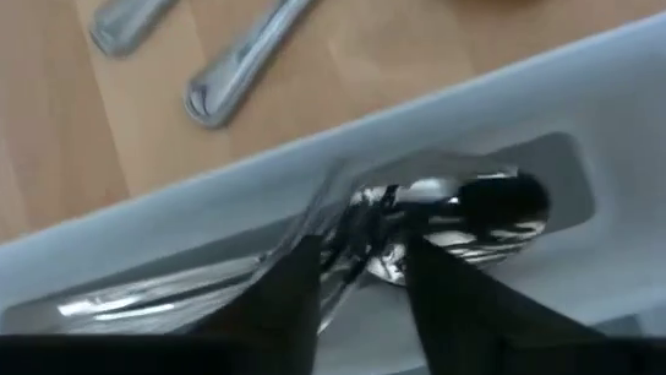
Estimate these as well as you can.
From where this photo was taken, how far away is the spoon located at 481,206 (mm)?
Roughly 112 mm.
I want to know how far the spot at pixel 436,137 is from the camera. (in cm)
Around 14.2 cm.
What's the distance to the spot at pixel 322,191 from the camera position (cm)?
Approximately 14.4 cm.
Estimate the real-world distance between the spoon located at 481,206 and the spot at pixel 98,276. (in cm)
Straight line: 14.3 cm.
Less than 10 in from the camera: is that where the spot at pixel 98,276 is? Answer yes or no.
yes
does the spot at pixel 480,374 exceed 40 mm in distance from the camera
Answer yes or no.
yes
